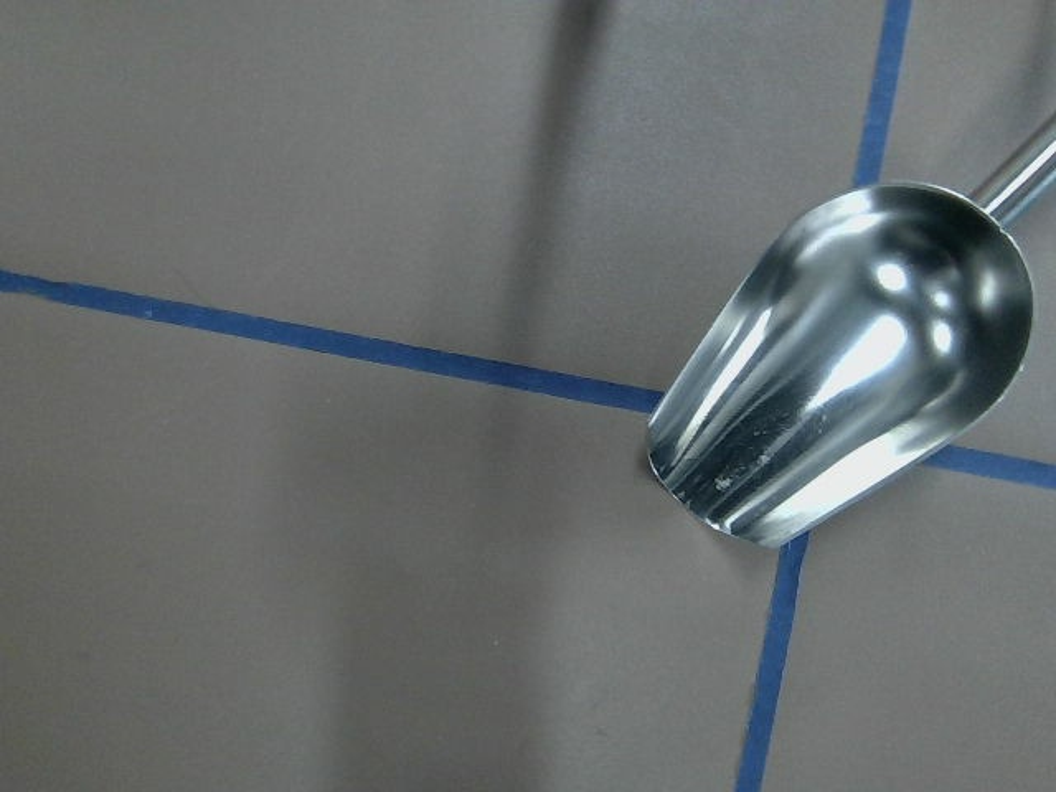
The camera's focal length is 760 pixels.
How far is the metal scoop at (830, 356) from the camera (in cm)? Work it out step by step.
Physical size ≈ 14.9 cm
Edges: (653, 467), (1014, 242)
Size in pixels = √((1014 - 653)² + (467 - 242)²) = 425 px
Distance from the camera = focal length · physical size / size in pixels = 760 · 14.9 / 425 = 26.6 cm
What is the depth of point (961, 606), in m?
0.31
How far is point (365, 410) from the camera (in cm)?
32.5
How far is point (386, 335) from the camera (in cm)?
32.5
